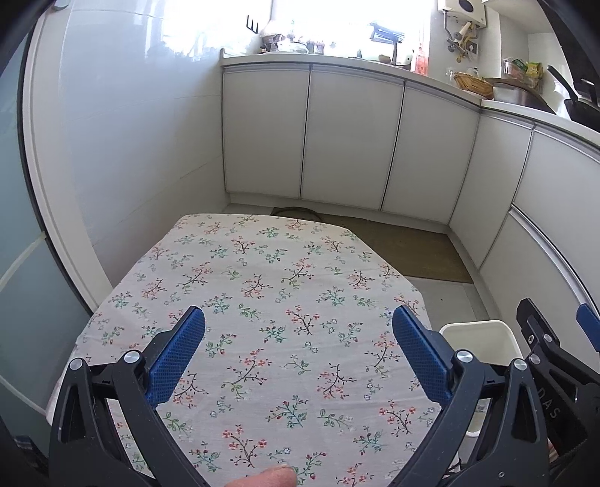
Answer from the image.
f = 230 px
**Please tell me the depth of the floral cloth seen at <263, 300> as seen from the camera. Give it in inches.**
15.3

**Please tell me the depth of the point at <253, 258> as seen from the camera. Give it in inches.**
18.1

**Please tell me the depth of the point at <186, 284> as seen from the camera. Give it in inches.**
15.6

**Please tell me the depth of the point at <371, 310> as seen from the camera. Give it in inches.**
15.1

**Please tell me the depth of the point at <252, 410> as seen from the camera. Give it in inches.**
9.2

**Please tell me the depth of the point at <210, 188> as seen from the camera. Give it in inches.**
39.3

